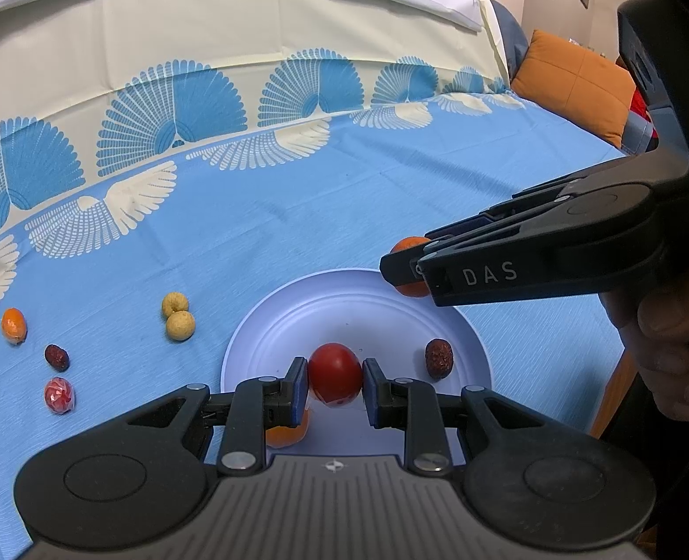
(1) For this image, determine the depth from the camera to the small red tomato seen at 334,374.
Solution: Approx. 14.0 cm
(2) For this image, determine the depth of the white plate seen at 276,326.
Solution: Approx. 26.9 cm
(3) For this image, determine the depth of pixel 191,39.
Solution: Approx. 39.3 cm
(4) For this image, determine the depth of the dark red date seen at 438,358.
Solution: Approx. 24.1 cm
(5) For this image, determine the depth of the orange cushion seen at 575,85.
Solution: Approx. 88.6 cm
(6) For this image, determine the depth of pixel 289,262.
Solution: Approx. 33.9 cm
